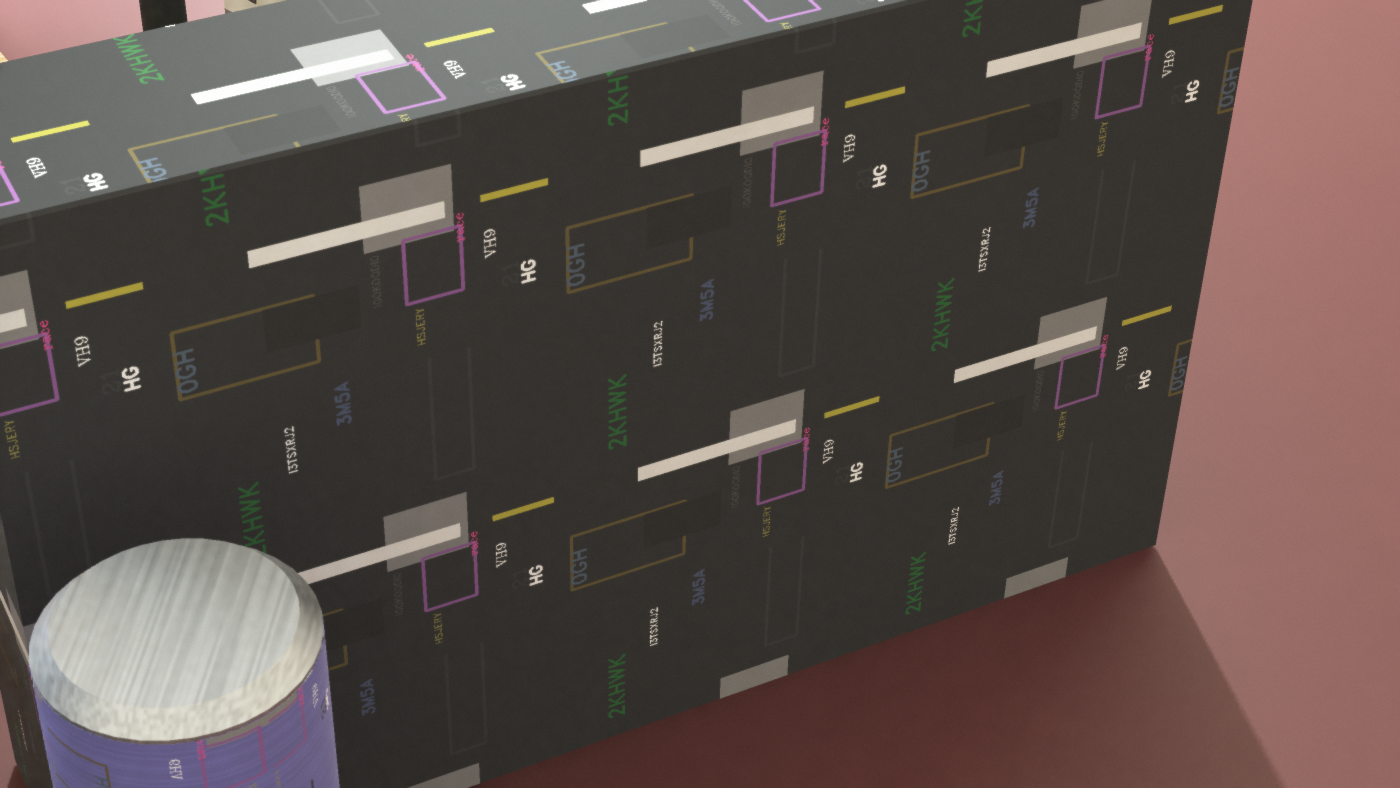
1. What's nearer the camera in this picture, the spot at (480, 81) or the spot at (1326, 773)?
spot at (480, 81)
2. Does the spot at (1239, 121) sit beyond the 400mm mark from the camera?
yes
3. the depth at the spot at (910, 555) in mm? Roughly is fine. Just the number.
630
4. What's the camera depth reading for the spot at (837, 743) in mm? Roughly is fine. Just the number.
617
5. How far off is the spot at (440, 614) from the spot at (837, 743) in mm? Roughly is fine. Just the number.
113
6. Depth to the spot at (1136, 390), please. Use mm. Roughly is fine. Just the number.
635
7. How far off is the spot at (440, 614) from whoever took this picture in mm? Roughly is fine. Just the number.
563
